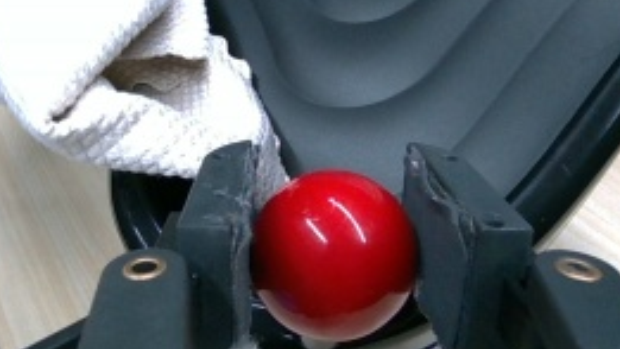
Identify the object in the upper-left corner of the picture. It is a white, textured cloth that looks like a towel.
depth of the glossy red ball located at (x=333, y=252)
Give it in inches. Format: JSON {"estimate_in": 3}
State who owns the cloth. Can't tell from the photo
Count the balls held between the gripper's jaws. One ball
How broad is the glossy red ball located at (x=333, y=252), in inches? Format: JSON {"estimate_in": 1}
